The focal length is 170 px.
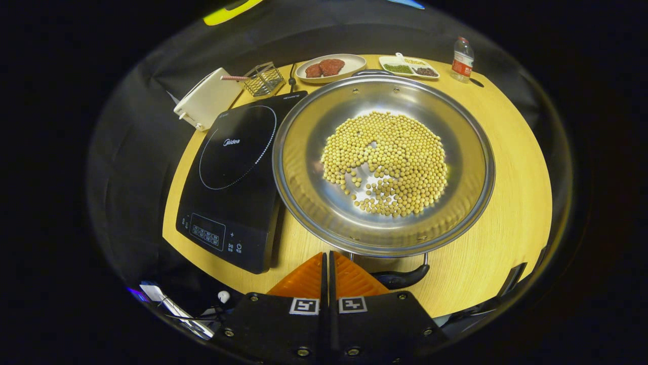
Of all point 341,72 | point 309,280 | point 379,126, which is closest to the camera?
point 309,280

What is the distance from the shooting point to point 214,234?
19.6 centimetres

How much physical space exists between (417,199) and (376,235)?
73 millimetres

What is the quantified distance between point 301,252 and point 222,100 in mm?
529

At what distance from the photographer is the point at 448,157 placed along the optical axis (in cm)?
17.6

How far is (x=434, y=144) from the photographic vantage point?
189 mm

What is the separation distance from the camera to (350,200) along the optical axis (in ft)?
0.652

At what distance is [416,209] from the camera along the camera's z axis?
170 millimetres

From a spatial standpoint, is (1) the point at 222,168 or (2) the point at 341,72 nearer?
(1) the point at 222,168

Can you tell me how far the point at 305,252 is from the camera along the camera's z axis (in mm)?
201

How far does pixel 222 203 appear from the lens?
0.211 m

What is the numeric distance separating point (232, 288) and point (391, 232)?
28.8cm

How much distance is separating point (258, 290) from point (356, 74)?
0.440 metres

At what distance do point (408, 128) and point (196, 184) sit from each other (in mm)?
396

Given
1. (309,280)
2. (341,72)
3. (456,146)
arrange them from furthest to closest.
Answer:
(341,72) > (456,146) > (309,280)

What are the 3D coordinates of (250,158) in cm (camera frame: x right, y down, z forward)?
(-11.5, -4.8, 22.6)

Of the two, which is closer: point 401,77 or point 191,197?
point 401,77

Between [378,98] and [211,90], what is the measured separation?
0.463 m

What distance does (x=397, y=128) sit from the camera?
0.706 feet

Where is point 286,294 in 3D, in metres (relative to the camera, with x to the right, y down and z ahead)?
(-0.023, 0.073, 0.074)

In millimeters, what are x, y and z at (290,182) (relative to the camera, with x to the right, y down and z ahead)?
(-40, -5, 185)

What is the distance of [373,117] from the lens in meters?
0.228

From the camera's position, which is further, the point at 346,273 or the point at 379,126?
the point at 379,126
